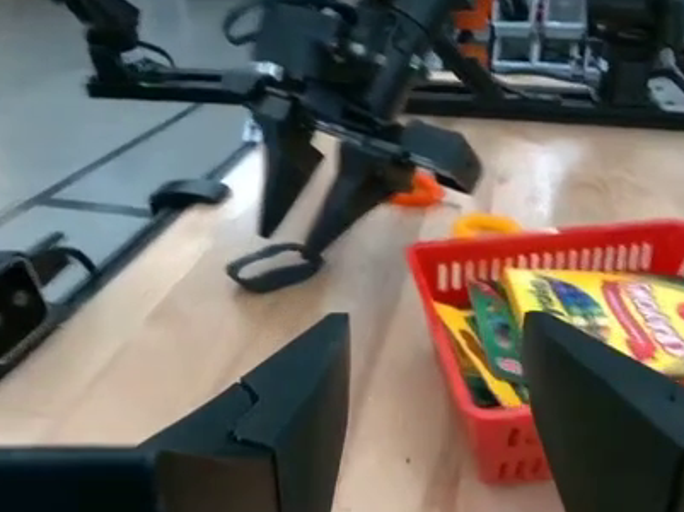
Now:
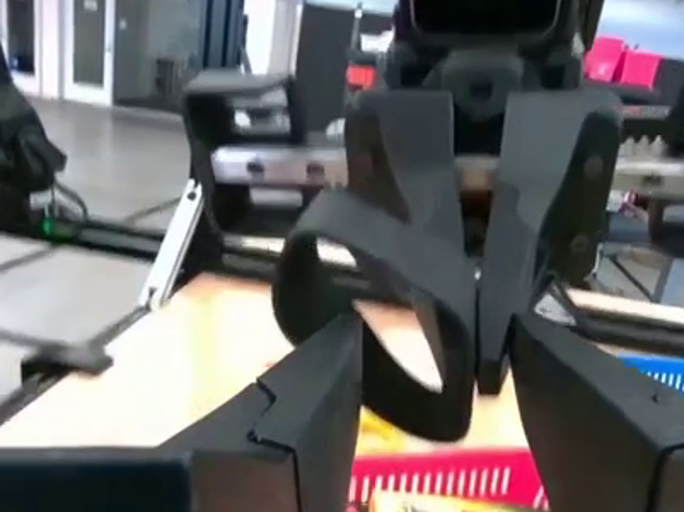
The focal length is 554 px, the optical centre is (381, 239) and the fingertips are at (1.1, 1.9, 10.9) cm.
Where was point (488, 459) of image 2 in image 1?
[625, 235]
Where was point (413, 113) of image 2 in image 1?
out of view
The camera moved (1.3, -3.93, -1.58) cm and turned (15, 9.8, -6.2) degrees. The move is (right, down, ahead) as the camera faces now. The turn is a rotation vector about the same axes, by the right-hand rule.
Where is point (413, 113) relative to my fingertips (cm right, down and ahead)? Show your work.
Match in image 1: out of view, so can't triangulate
Depth by eye ≈ 15.0 cm
Right of the camera = (x - centre x) * depth / focal length = (413 - 381) * 15.0 / 554 = 0.9 cm
Down from the camera = (y - centre y) * depth / focal length = (113 - 239) * 15.0 / 554 = -3.4 cm
From the fingertips = (right, down, depth) - fingertips = (0.9, -3.4, 15.0) - (1.1, 1.9, 10.9) = (-0.2, -5.3, 4.1) cm
Is that point where the fingertips would close? no
